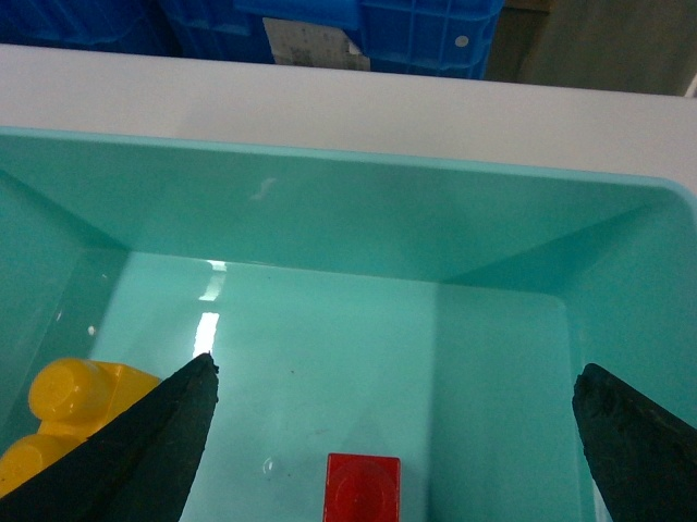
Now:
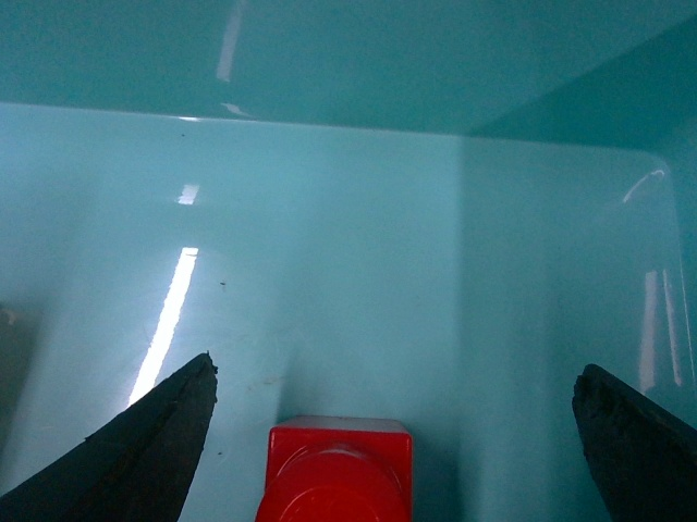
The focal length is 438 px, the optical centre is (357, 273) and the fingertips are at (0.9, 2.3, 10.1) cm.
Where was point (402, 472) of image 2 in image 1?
[395, 477]
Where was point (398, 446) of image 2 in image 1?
[393, 464]
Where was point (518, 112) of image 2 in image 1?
[474, 271]
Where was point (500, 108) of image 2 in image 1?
[461, 268]
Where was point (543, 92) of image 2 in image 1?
[489, 261]
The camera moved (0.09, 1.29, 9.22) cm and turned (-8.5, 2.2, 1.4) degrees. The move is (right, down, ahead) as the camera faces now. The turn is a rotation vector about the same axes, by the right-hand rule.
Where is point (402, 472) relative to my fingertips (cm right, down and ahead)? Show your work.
Same point in image 1: (395, 477)
Lens distortion: small
Corrected for the turn = (395, 477) rotated by (8.5, -2.2, -1.4) degrees = (380, 401)
Disparity in y = 401 - 472 = -71 px
Pixels from centre = 401 - 273 = 128 px
Depth = (focal length * move down - pixels from centre * move ahead) / disparity = (438 * 1.29 - 128 * 9.22) / (-71) = (565.02 - 1180.16) / (-71) = -615.14 / (-71) = 8.7 cm
Right of the camera = (x - centre x) * depth / focal length = (402 - 357) * 8.7 / 438 = 0.9 cm
Down from the camera = (y - centre y) * depth / focal length = (472 - 273) * 8.7 / 438 = 4.0 cm
From the fingertips = (right, down, depth) - fingertips = (0.9, 4.0, 8.7) - (0.9, 2.3, 10.1) = (0.0, 1.7, -1.4) cm
Between the fingers? yes
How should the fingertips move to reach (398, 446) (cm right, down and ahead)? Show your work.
Same point in image 1: (393, 464)
Lens distortion: small
Corrected for the turn = (393, 464) rotated by (8.5, -2.2, -1.4) degrees = (378, 390)
Disparity in y = 390 - 446 = -56 px
Pixels from centre = 390 - 273 = 117 px
Depth = (focal length * move down - pixels from centre * move ahead) / disparity = (438 * 1.29 - 117 * 9.22) / (-56) = (565.02 - 1078.74) / (-56) = -513.72 / (-56) = 9.2 cm
Right of the camera = (x - centre x) * depth / focal length = (398 - 357) * 9.2 / 438 = 0.9 cm
Down from the camera = (y - centre y) * depth / focal length = (446 - 273) * 9.2 / 438 = 3.6 cm
From the fingertips = (right, down, depth) - fingertips = (0.9, 3.6, 9.2) - (0.9, 2.3, 10.1) = (0.0, 1.3, -0.9) cm
Between the fingers? yes
